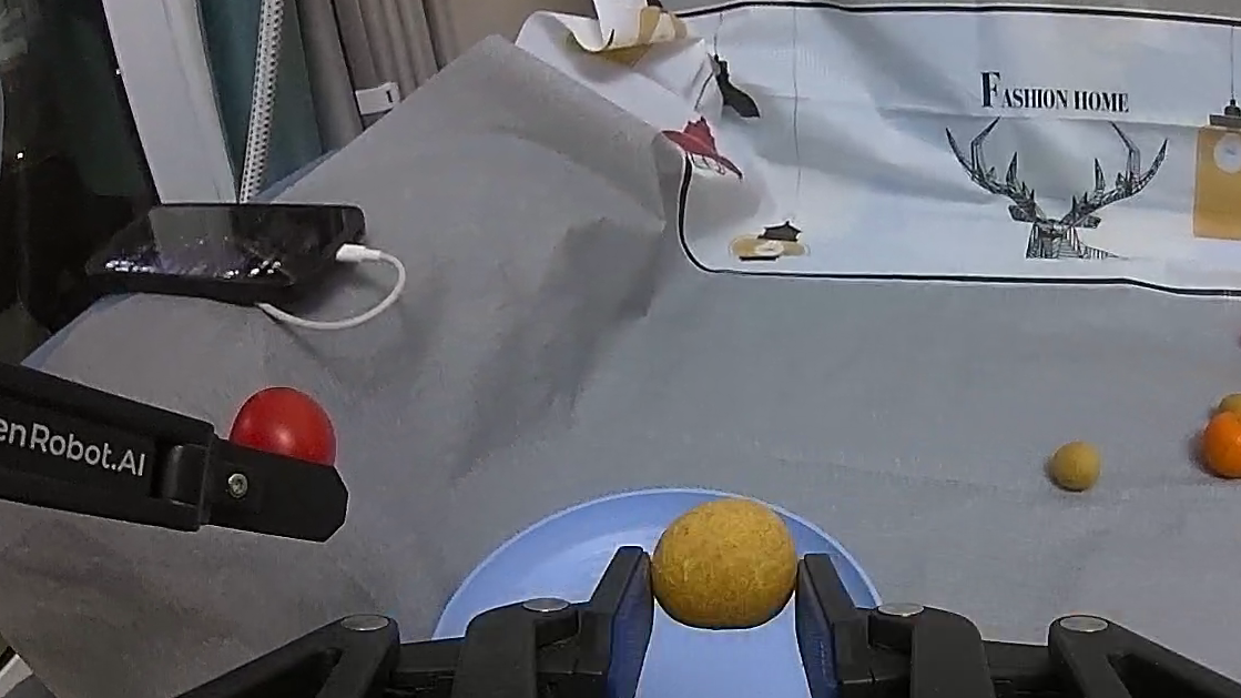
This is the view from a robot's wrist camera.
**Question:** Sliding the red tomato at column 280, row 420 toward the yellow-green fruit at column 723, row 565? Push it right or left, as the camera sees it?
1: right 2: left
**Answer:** 1

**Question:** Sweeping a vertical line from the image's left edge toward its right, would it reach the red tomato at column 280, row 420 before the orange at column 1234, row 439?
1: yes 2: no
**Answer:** 1

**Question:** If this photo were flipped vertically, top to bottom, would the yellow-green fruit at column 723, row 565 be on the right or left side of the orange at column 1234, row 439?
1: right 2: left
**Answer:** 2

